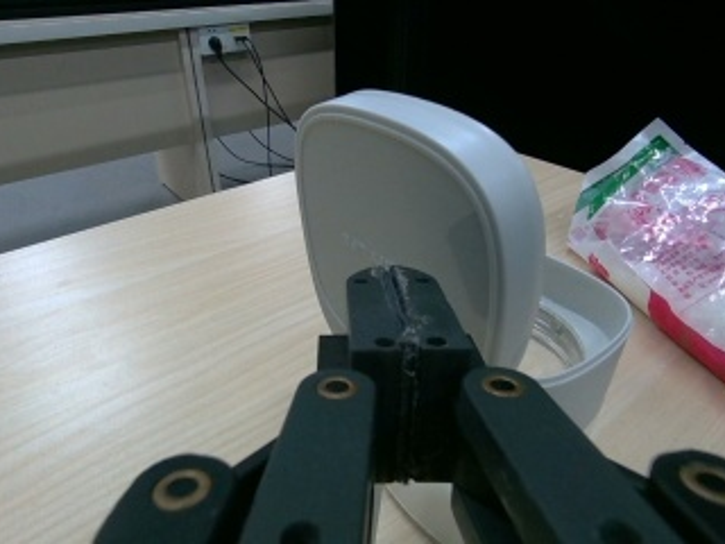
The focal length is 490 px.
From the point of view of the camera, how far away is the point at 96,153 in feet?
4.796

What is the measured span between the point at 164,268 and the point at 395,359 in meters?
0.340

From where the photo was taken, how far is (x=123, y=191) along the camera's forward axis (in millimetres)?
2124

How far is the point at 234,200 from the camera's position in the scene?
48.9cm

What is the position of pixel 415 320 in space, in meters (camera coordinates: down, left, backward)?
(0.009, -0.010, -0.090)

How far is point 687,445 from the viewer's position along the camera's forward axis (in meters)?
0.245

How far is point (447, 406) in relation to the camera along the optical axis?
83mm

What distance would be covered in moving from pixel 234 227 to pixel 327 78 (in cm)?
145.9

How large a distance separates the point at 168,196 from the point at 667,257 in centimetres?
207.2

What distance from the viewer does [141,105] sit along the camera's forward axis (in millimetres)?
1467

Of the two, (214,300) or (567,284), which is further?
(214,300)

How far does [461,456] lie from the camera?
7.7 cm

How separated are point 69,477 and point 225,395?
8.1 centimetres

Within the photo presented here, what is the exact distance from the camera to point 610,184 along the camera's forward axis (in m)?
0.380

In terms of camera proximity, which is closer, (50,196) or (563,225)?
(563,225)

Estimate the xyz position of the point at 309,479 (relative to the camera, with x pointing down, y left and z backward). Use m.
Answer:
(0.023, 0.006, -0.053)

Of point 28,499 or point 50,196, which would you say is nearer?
point 28,499

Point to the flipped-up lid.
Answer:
(413, 214)
